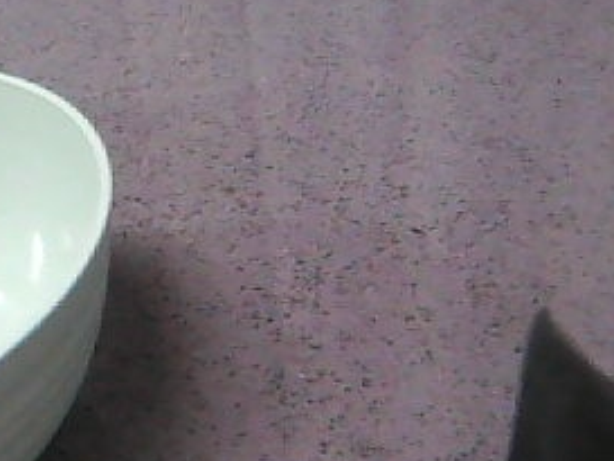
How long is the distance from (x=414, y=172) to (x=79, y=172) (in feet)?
0.602

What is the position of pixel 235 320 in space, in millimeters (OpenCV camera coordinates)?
(-27, 34, 422)

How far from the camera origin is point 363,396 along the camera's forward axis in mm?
390

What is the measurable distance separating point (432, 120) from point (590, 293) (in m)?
0.133

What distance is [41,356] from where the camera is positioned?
0.940 feet

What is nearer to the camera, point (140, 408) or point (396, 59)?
point (140, 408)

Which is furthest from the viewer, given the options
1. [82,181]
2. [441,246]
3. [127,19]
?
[127,19]

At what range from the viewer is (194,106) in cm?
55.1

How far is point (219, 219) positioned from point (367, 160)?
7.6cm

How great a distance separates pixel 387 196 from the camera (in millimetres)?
482

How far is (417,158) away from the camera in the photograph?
0.504 metres

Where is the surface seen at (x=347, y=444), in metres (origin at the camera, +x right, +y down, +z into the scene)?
(0.013, 0.069, 0.374)

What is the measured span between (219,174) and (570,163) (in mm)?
152

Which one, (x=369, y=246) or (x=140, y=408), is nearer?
(x=140, y=408)

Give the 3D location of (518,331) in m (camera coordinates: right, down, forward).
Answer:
(0.075, 0.035, 0.412)

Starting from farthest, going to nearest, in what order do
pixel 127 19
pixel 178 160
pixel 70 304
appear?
pixel 127 19, pixel 178 160, pixel 70 304

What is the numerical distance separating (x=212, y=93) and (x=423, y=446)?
0.249 metres

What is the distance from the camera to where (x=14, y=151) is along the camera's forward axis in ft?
1.274

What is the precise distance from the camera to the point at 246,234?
1.526 feet

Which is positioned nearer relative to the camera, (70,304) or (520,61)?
(70,304)

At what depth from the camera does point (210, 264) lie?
45.0 centimetres

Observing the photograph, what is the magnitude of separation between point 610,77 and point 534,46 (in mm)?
46

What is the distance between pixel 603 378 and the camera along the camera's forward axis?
0.360 feet
